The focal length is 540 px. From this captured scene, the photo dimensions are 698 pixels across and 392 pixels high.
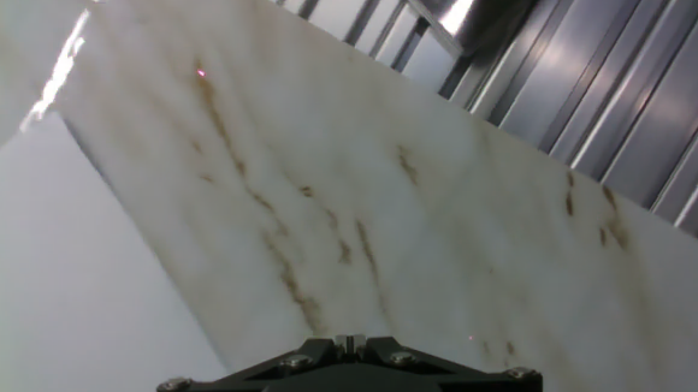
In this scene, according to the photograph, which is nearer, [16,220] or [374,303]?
[374,303]

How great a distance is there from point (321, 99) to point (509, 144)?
0.138m

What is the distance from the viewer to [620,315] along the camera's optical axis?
0.372 metres

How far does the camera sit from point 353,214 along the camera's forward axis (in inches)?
15.55

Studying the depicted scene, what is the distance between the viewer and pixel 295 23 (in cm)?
40.0

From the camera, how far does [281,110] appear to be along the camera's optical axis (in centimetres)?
40.2

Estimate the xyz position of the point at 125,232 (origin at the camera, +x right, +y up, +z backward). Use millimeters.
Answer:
(-169, -28, -417)

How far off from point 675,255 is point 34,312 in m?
0.472

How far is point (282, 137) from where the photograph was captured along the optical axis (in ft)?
1.318

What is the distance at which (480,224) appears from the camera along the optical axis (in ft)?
1.258

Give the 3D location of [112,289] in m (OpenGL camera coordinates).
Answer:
(-0.180, -0.071, -0.419)

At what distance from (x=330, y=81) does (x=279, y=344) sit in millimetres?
197

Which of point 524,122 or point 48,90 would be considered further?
point 48,90

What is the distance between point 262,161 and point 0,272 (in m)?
0.226

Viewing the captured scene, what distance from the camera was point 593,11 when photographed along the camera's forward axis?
1.230 feet

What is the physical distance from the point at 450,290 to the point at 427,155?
3.84 inches

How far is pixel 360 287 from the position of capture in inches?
15.54

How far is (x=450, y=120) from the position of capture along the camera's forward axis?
0.386 metres

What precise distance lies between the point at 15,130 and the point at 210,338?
0.221 metres

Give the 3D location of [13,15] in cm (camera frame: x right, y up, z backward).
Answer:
(-25.9, 14.0, -42.7)
